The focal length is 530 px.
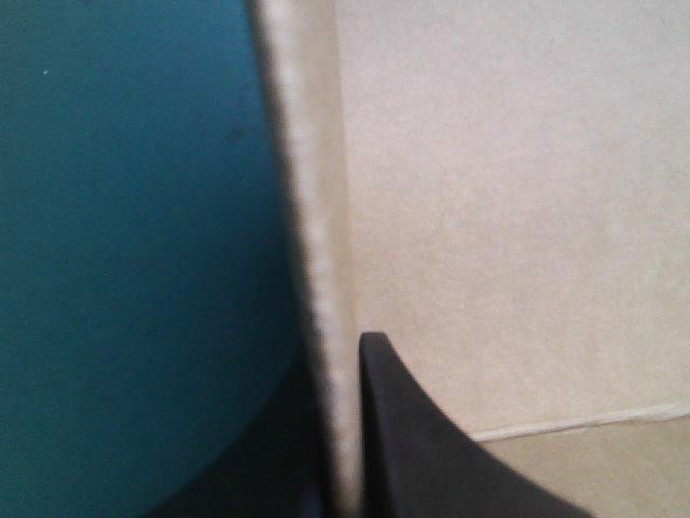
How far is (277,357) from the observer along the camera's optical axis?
0.767 ft

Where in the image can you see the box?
(518,216)

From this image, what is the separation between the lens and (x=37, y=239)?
0.747 feet

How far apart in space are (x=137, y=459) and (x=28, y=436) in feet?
0.159

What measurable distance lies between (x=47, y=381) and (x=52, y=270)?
49 mm

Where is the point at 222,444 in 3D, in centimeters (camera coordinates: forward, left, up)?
(23.8, 5.3, -9.4)

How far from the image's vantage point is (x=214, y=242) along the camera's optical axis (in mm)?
228

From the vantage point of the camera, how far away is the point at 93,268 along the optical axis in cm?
22.9

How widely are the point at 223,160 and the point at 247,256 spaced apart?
4.2 cm

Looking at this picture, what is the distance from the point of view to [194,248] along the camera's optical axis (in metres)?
0.228

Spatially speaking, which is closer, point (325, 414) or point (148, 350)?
point (325, 414)

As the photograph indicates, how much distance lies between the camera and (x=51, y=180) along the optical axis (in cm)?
22.5

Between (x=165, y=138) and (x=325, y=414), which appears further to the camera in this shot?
(x=165, y=138)

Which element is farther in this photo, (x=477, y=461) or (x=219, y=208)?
(x=219, y=208)

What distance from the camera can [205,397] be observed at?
0.774 feet

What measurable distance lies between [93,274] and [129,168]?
0.048 metres

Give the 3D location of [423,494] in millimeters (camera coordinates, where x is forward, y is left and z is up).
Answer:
(61, -9, -30)

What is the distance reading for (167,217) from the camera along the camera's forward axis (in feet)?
0.744
